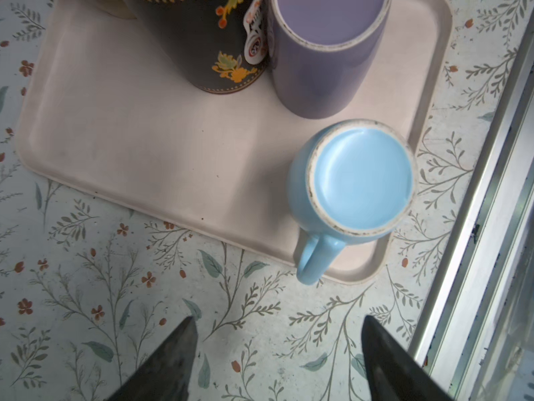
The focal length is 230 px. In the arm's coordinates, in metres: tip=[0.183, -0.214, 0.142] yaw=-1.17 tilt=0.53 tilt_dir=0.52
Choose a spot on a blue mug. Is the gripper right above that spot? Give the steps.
Blue mug: pixel (352, 171)
Spot straight below the gripper: (286, 265)
Gap right in the picture ≈ 0.038 m
Gap up in the picture ≈ 0.066 m
Picture right, in the arm's axes = (cos(yaw), sin(yaw)) = (cos(-1.17), sin(-1.17)) = (0.390, -0.921)
Picture up, in the arm's axes = (-sin(yaw), cos(yaw)) = (0.921, 0.390)
Move = gap right * picture right + gap up * picture up = 0.038 * (0.390, -0.921) + 0.066 * (0.921, 0.390) = (0.076, -0.009) m
New position = tip + move = (0.183, -0.214) + (0.076, -0.009) = (0.259, -0.223) m
Length of the move = sqrt(0.076^2 + (-0.009)^2) = 0.077 m
Lined up (within 0.02 m)? 0.077 >= 0.02, so no
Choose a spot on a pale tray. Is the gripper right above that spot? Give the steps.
Pale tray: pixel (188, 155)
Spot straight below the gripper: (286, 265)
Gap right in the picture ≈ -0.100 m
Gap up in the picture ≈ 0.101 m
Picture right, in the arm's axes = (cos(yaw), sin(yaw)) = (cos(-1.17), sin(-1.17)) = (0.390, -0.921)
Picture up, in the arm's axes = (-sin(yaw), cos(yaw)) = (0.921, 0.390)
Move = gap right * picture right + gap up * picture up = -0.100 * (0.390, -0.921) + 0.101 * (0.921, 0.390) = (0.054, 0.131) m
New position = tip + move = (0.183, -0.214) + (0.054, 0.131) = (0.237, -0.083) m
Length of the move = sqrt(0.054^2 + 0.131^2) = 0.142 m
Lined up (within 0.02 m)? 0.142 >= 0.02, so no
